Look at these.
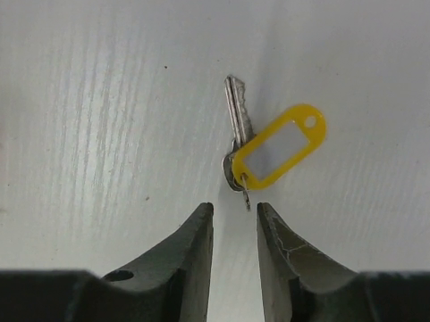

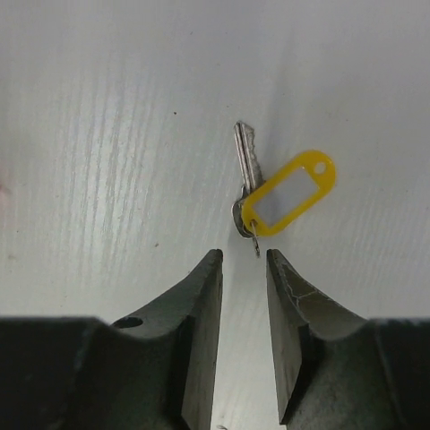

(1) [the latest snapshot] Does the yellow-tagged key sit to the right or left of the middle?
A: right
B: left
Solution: A
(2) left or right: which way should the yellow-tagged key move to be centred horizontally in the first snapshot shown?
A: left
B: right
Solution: A
